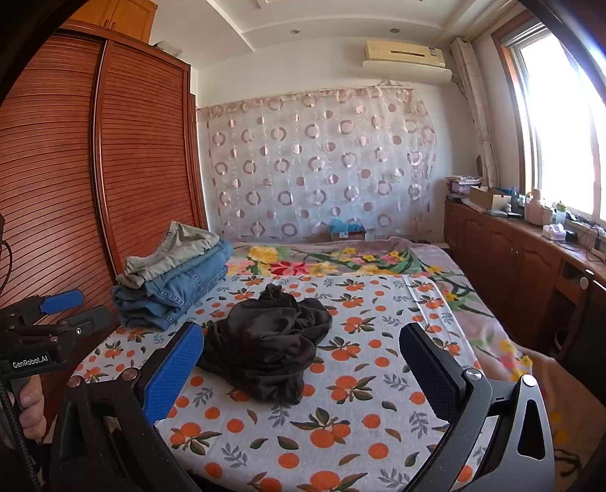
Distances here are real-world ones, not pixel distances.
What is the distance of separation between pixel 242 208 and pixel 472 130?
98.07 inches

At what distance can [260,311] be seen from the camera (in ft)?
1.166

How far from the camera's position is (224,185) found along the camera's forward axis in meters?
2.178

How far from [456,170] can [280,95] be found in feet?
5.944

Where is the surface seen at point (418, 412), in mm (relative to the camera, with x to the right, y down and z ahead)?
(135, 177, 202)

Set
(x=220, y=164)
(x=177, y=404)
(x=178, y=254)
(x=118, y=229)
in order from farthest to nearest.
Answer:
(x=220, y=164)
(x=118, y=229)
(x=178, y=254)
(x=177, y=404)

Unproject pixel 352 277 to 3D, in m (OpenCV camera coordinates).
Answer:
(0.121, 0.046, 0.539)

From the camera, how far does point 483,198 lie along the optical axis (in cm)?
130.9

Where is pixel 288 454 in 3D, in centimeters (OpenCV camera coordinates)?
(-1.2, 19.8, 17.6)

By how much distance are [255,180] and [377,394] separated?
7.067ft

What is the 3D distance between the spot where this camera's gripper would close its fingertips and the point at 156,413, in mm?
90

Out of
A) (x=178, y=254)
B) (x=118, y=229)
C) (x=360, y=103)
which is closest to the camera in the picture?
(x=178, y=254)

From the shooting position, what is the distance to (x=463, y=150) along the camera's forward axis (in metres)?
1.701

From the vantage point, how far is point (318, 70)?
1676 mm

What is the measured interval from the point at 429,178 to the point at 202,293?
84.20 inches

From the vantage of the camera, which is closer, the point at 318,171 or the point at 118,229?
the point at 118,229

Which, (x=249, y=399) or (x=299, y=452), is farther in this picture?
(x=249, y=399)

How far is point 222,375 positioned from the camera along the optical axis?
28.1cm

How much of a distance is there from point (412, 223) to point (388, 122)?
962mm

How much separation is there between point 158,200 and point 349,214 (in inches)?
63.51

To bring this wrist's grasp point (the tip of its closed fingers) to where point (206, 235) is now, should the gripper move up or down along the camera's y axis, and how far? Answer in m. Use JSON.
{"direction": "up", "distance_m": 0.088}

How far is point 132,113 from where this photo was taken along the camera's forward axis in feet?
2.360

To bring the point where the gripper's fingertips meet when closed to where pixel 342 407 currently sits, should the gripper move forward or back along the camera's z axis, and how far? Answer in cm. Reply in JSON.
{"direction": "forward", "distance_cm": 10.1}

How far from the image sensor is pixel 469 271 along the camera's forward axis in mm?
1530

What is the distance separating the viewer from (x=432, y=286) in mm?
458

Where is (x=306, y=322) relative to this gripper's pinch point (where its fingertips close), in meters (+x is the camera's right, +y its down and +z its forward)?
(0.008, 0.065, 0.234)
